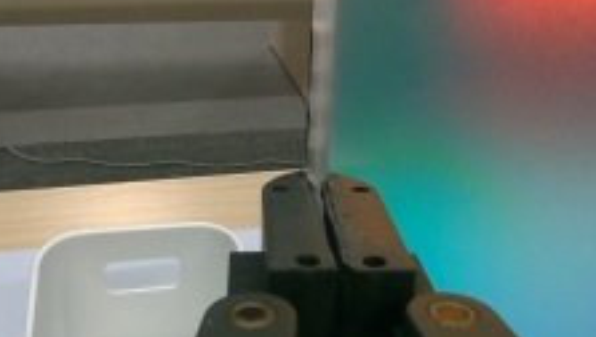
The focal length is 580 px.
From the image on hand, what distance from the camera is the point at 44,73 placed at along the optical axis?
2.043 m

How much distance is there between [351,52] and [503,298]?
0.266ft

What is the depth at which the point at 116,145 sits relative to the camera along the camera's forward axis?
67.70 inches

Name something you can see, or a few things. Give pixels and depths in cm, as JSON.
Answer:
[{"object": "translucent phone case", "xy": [559, 129], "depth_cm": 14.8}]

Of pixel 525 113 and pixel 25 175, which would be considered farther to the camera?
pixel 25 175

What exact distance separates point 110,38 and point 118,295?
223.3 cm

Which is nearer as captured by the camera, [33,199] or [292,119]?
[33,199]

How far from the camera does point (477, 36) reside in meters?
0.136

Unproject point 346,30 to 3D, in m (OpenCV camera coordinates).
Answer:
(0.010, -0.030, 0.129)

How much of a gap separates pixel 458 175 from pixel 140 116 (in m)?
1.832

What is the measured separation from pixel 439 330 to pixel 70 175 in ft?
5.379

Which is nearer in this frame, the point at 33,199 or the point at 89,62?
the point at 33,199

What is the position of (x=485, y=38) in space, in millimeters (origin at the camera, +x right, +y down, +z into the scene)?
(43, -30, 136)

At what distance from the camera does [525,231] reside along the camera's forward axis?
6.10 inches

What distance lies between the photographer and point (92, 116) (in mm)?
1847

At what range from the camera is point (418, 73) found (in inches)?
5.37

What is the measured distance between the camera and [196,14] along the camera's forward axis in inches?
67.32

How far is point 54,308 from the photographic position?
0.280m
